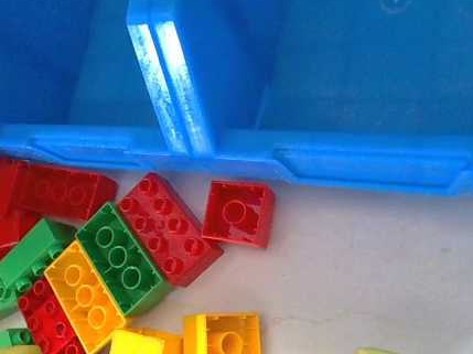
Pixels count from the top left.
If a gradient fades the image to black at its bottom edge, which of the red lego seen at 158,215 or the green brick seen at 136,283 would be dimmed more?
The green brick.
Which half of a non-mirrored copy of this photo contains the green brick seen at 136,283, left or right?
Left.
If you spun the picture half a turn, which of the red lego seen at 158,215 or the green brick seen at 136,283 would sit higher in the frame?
The green brick.
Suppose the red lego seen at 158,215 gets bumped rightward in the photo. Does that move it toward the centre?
Yes.
